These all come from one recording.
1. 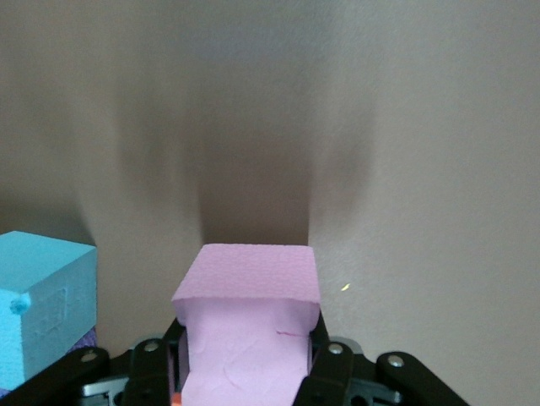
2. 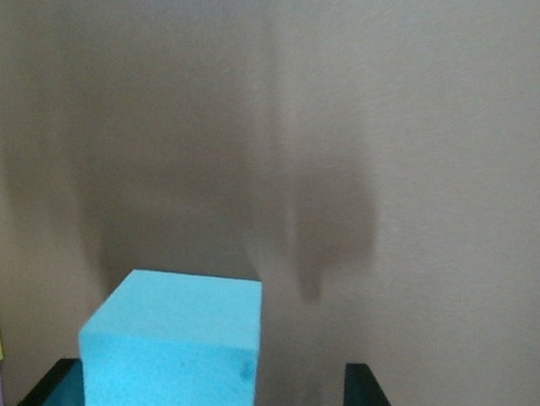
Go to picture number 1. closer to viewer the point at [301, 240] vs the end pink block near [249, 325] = end pink block near [249, 325]
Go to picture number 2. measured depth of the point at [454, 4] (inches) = 6.8
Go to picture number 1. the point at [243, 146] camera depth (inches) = 7.4
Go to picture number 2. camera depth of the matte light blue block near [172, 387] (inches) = 5.4
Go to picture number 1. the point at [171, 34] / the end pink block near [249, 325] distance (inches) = 6.1
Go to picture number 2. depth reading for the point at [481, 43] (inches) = 6.9
